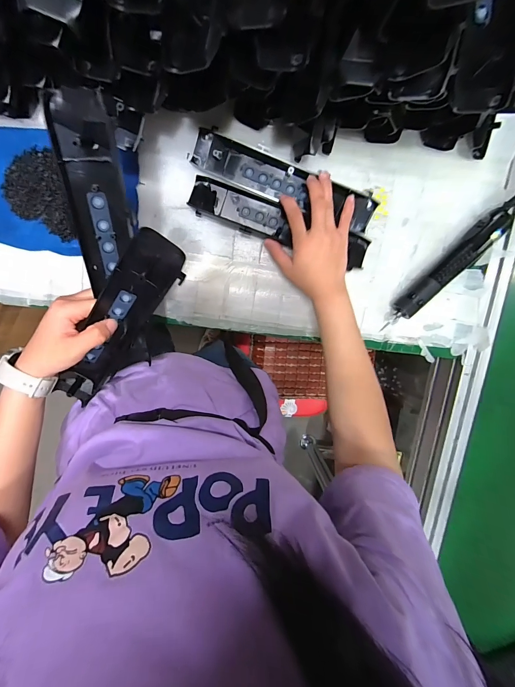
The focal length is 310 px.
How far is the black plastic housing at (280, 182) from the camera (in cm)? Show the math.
Opposite edges: (194, 147), (370, 220)
Actual size parallel to the image plane ≈ 27.6 cm
Size in the image = √((370 - 194)² + (220 - 147)²) = 191 px
Distance = focal length × actual size / size in the image = 310 × 27.6 / 191 = 44.8 cm
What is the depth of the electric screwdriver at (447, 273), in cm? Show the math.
Opposite edges: (385, 328), (509, 209)
Actual size parallel to the image plane ≈ 26.1 cm
Size in the image = √((509 - 385)² + (328 - 209)²) = 172 px
Distance = focal length × actual size / size in the image = 310 × 26.1 / 172 = 47.0 cm
